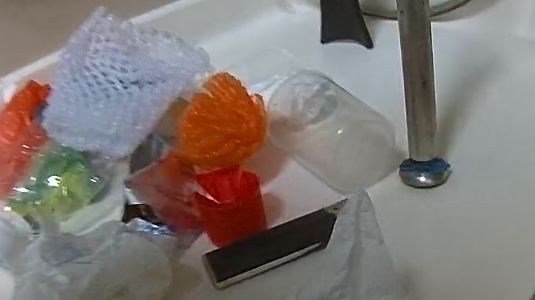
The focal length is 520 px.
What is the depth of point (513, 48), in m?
0.45
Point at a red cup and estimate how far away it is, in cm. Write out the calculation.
Location: (232, 205)
Edges: (195, 213), (263, 197)
Span in pixels = sqrt((263 - 195)**2 + (213 - 197)**2) = 70 px
True span ~ 3.5 cm
Depth = focal length * true span / span in pixels = 520 * 3.5 / 70 = 26.0 cm
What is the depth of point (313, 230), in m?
0.26
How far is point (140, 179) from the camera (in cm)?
26.6
